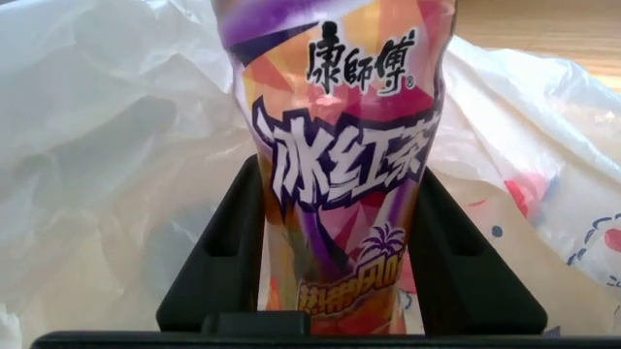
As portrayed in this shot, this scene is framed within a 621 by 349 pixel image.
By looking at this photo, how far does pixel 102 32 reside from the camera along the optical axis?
0.319 ft

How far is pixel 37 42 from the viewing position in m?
0.086

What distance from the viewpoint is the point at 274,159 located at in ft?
0.262

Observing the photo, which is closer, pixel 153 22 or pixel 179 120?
pixel 153 22

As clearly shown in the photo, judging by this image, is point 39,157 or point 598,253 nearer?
point 39,157

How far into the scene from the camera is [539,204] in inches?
6.65

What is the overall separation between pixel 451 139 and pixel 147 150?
156 mm

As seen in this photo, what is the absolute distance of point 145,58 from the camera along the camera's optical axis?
112 millimetres

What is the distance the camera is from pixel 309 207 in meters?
0.081

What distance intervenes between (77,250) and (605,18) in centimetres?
43.6

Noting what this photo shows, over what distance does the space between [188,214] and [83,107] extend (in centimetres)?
8.2

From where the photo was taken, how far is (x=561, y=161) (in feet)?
0.512

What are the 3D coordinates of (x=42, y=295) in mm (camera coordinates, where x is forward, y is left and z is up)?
(122, 103, -47)

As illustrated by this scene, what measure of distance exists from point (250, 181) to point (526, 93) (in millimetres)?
144

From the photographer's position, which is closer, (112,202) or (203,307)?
(203,307)

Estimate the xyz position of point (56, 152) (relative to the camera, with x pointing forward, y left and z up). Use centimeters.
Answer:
(11.1, 8.9, 0.7)

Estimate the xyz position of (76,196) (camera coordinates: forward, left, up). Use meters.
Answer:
(0.128, 0.094, -0.009)

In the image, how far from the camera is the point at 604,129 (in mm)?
145

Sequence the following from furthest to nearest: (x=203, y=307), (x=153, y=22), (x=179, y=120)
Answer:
(x=179, y=120)
(x=153, y=22)
(x=203, y=307)

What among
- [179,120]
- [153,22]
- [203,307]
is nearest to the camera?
[203,307]

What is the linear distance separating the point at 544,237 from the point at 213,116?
0.182 metres

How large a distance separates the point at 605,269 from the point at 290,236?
5.97 inches

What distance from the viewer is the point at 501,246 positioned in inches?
7.47
